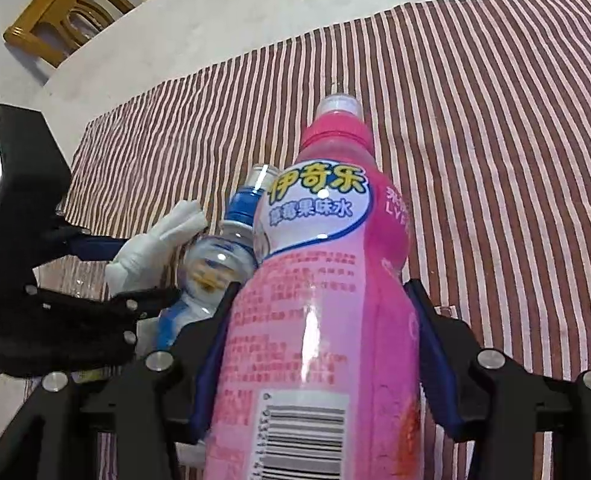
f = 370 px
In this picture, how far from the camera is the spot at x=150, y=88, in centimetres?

38.8

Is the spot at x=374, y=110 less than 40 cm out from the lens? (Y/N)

Y

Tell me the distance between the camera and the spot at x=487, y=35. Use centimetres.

20.8

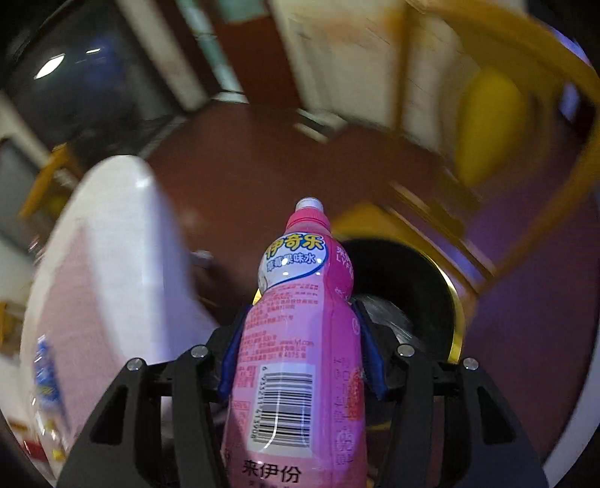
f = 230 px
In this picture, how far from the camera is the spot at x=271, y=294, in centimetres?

9.4

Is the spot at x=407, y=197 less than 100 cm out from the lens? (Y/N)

Y

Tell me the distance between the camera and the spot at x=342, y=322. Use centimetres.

8.4

